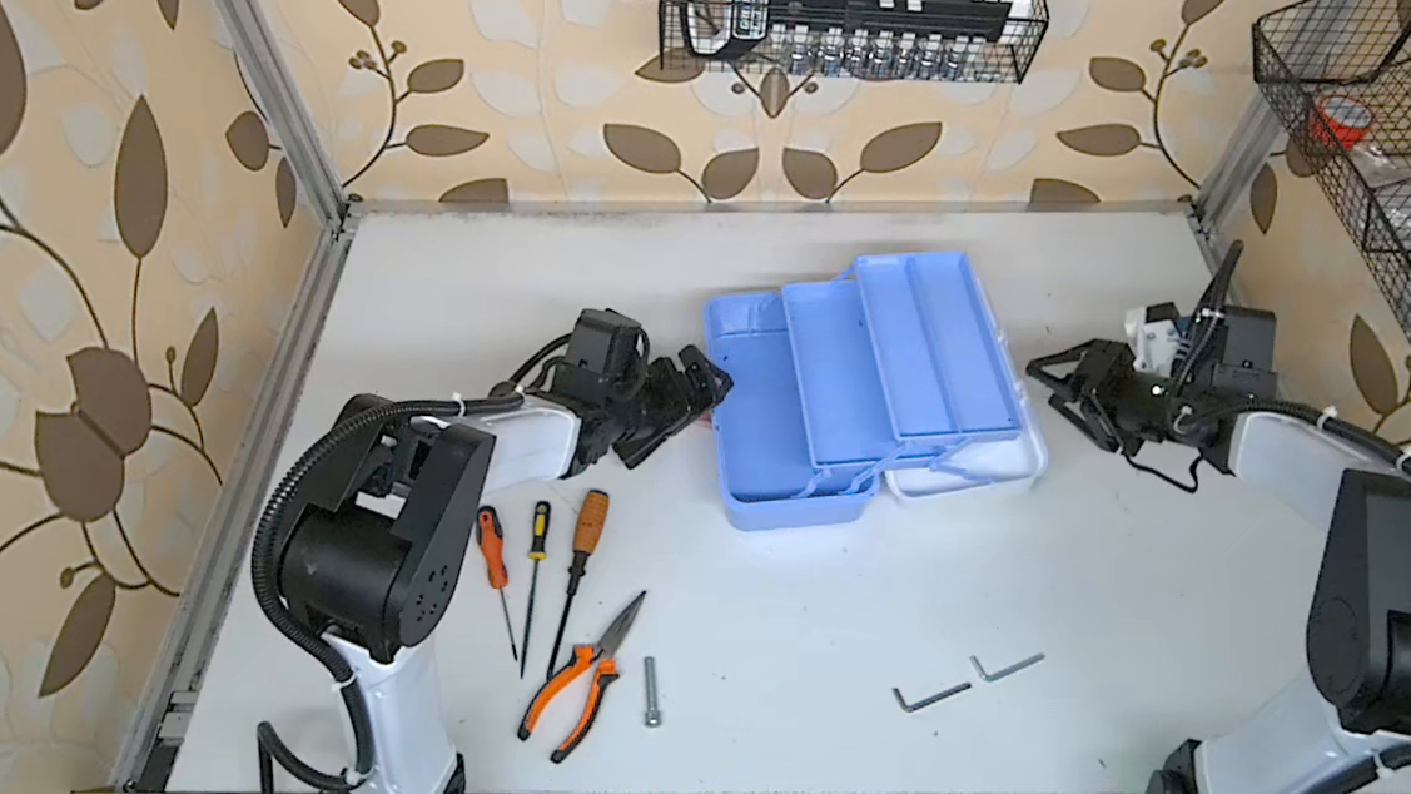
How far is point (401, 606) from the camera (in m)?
0.499
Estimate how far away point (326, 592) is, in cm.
52.0
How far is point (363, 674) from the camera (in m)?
0.547
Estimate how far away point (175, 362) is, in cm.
93.2
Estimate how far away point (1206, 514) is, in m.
0.953
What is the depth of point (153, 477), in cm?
89.8
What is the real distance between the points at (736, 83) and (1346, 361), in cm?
75.4
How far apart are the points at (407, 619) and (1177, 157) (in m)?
1.108
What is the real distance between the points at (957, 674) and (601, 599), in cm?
34.3
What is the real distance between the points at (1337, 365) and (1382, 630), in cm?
66.1
